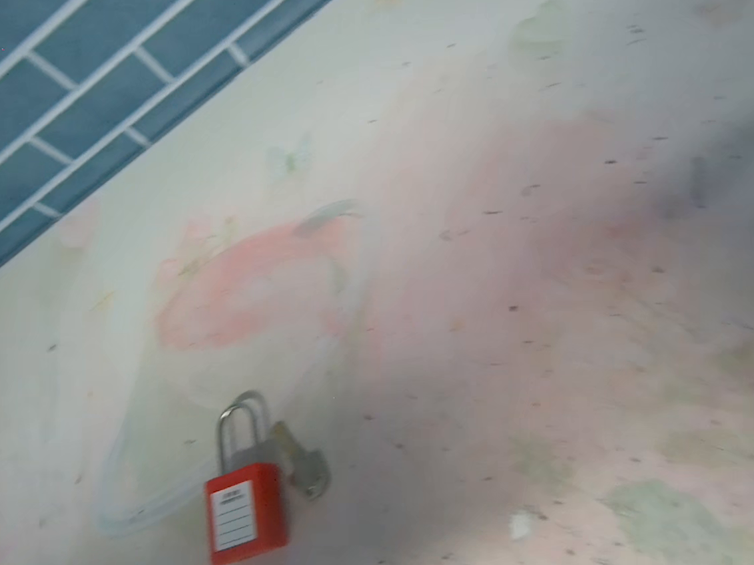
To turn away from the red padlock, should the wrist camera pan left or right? right
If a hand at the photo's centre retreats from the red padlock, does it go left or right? right
